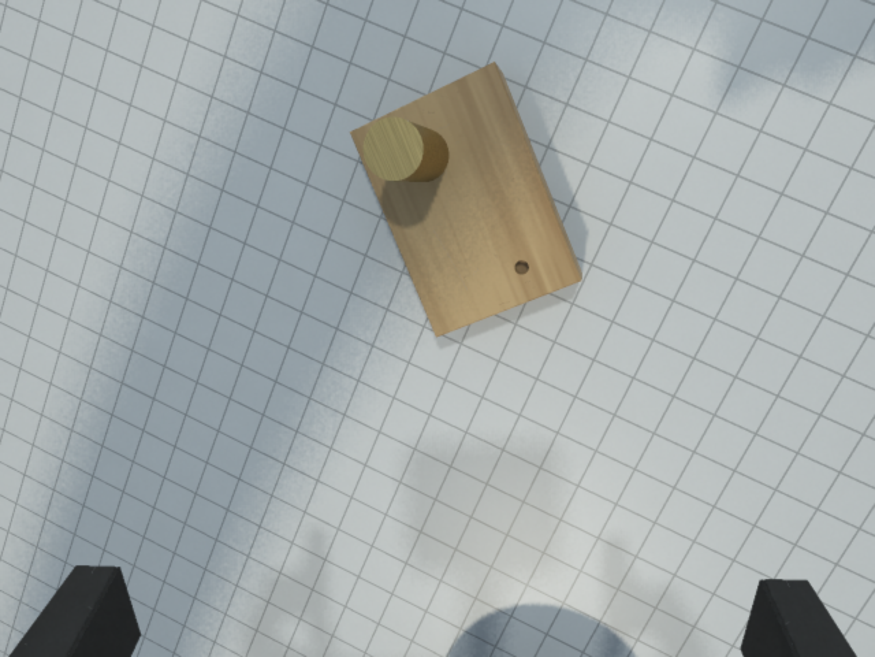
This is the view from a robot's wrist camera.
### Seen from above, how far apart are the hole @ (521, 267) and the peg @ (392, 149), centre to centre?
about 52 mm

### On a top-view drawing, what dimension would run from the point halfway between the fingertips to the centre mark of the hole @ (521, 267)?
about 42 mm

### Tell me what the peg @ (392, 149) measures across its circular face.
about 18 mm

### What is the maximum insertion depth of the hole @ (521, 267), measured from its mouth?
about 6 mm

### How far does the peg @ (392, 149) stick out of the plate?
about 41 mm

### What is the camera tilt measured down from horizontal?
about 74 deg

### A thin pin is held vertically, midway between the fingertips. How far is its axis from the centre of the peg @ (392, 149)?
about 88 mm

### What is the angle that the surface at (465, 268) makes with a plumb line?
about 90 deg

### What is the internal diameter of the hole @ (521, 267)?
about 5 mm

